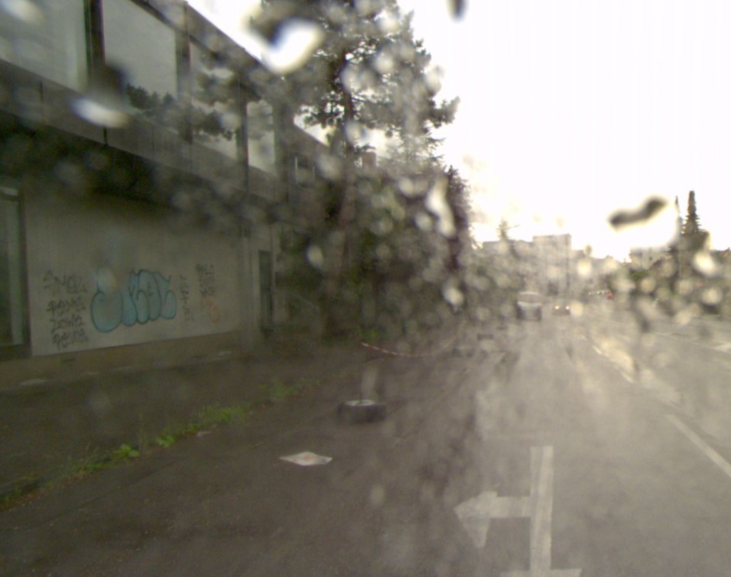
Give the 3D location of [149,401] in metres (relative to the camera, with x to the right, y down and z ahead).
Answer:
(-3.06, 1.74, 10.77)

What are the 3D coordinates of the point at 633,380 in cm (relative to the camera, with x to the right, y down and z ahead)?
(519, 178, 1111)

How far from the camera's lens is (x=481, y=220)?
31841mm

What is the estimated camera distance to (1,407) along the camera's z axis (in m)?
10.3

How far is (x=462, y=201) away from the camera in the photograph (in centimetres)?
2936

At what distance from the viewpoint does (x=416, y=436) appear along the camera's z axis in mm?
7792

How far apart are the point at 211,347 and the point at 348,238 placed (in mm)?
6689

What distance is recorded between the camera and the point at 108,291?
45.0 ft

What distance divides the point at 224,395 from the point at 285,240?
10.3 m

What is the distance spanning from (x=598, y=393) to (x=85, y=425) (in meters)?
7.23

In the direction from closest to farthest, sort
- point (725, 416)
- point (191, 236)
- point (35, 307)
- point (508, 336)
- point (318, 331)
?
point (725, 416)
point (35, 307)
point (191, 236)
point (318, 331)
point (508, 336)

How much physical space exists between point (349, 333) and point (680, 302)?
46575mm

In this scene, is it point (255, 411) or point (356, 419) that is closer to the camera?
point (356, 419)

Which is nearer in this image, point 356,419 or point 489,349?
point 356,419

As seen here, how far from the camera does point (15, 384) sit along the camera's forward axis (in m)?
11.6

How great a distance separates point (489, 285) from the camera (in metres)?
44.0

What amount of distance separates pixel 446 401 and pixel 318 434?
9.50ft

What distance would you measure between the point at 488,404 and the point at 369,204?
44.4 ft

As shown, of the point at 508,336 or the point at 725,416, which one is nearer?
the point at 725,416

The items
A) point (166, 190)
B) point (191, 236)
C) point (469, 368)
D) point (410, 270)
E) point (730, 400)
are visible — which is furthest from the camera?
point (410, 270)

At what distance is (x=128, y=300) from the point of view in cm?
1423

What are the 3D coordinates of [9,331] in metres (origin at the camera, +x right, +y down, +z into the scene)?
(-5.89, 0.78, 13.14)

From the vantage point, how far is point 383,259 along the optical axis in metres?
22.8
